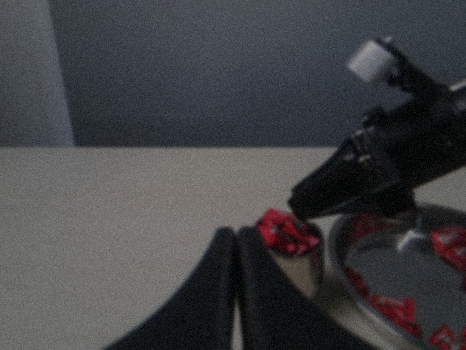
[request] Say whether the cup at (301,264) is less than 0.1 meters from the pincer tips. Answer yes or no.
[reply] no
